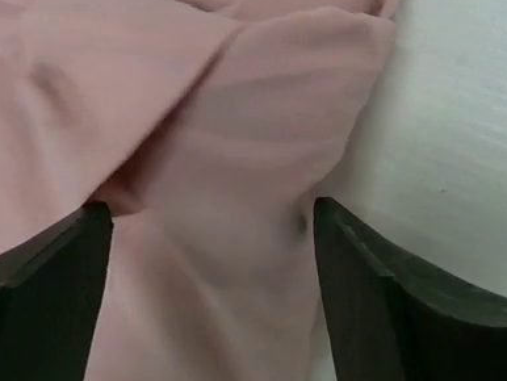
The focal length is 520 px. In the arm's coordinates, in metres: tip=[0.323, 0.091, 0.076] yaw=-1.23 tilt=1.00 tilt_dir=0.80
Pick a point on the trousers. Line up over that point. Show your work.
Trousers: at (4, 87)
Where the gripper would land: (283, 194)
Gap right in the picture: about -0.129 m
Gap up in the picture: about 0.045 m
Picture right, in the arm's axes = (cos(yaw), sin(yaw)) = (cos(-1.23), sin(-1.23)) = (0.334, -0.942)
Picture up, in the arm's axes = (-sin(yaw), cos(yaw)) = (0.942, 0.334)
Move = gap right * picture right + gap up * picture up = -0.129 * (0.334, -0.942) + 0.045 * (0.942, 0.334) = (-0.001, 0.137) m
New position = tip + move = (0.323, 0.091) + (-0.001, 0.137) = (0.322, 0.228) m
Distance to move = sqrt((-0.001)^2 + 0.137^2) = 0.137 m
Lined up before the move (within 0.02 m)? 0.137 >= 0.02, so no
